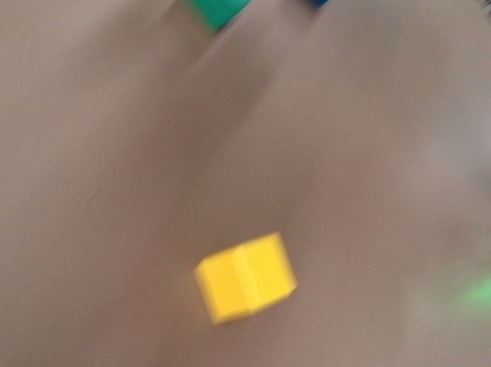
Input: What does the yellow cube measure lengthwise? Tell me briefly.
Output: My estimate is 77 mm.
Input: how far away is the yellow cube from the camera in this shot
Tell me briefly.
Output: Approximately 417 mm.
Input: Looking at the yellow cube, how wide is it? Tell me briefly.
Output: Looks like 53 mm.
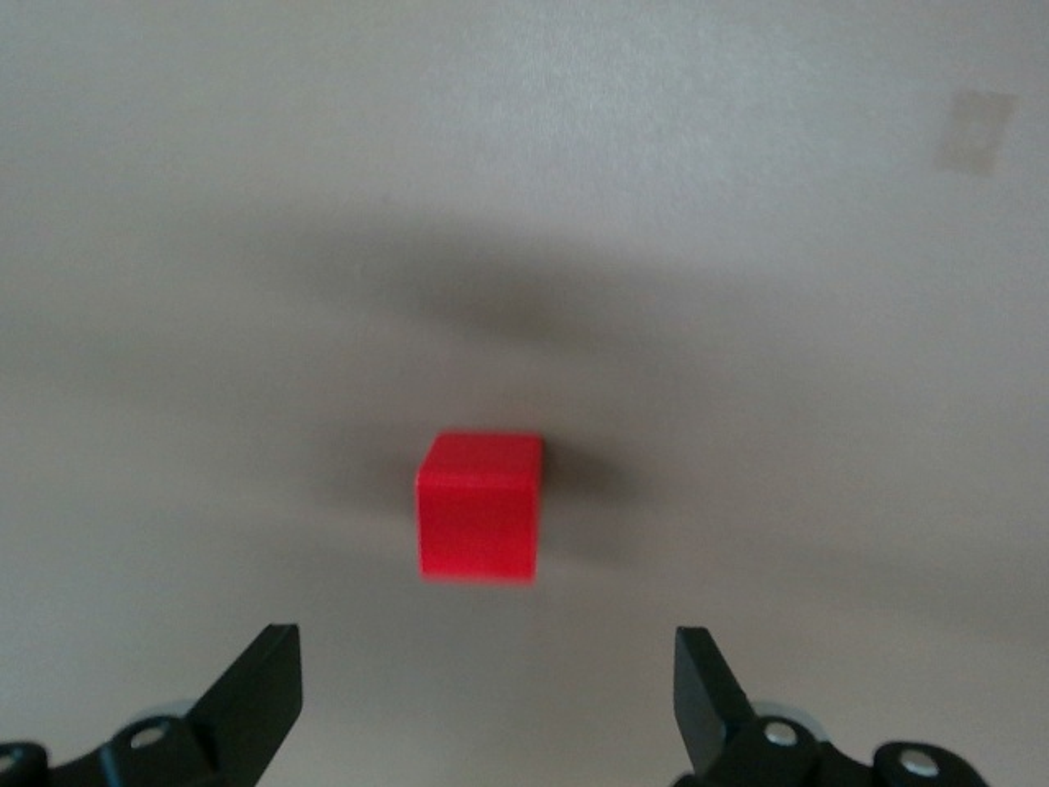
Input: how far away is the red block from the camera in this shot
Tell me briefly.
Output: Approximately 247 mm.
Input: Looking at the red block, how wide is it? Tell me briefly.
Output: Looks like 47 mm.
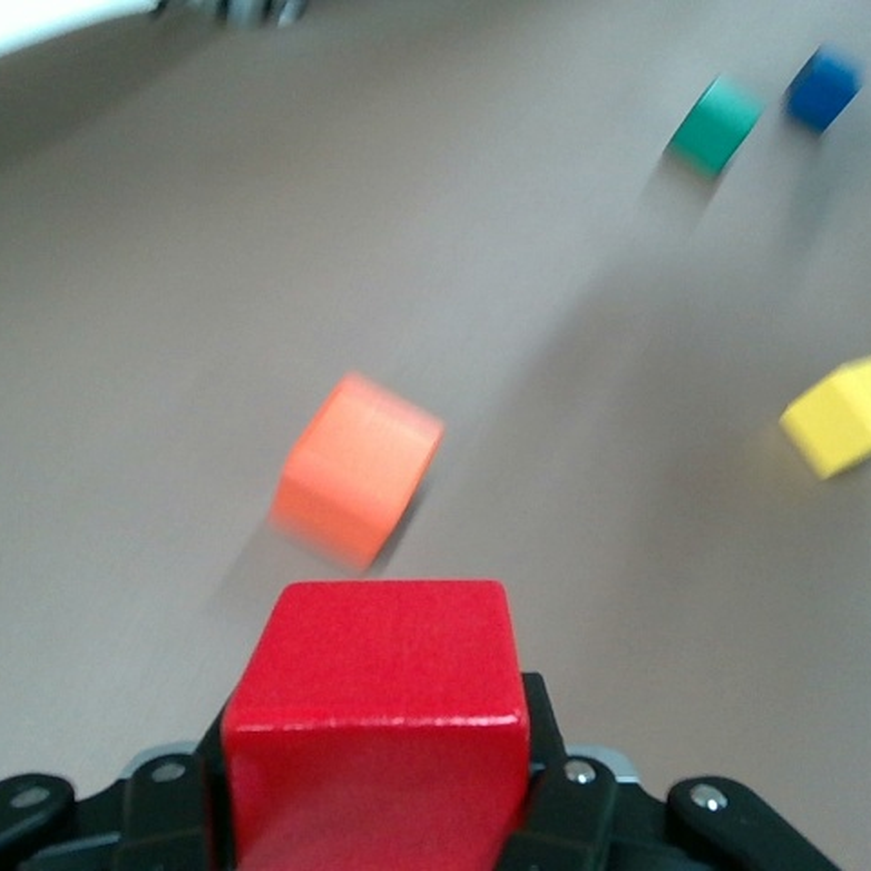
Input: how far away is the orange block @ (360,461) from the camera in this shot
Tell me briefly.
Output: Approximately 293 mm.
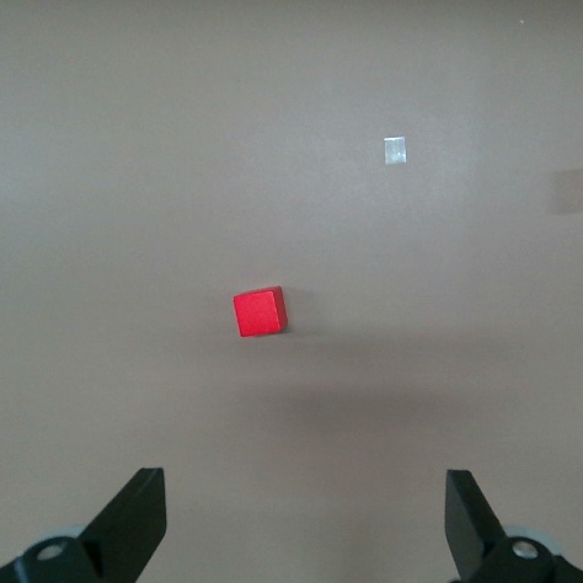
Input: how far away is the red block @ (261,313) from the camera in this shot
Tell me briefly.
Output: Approximately 554 mm.
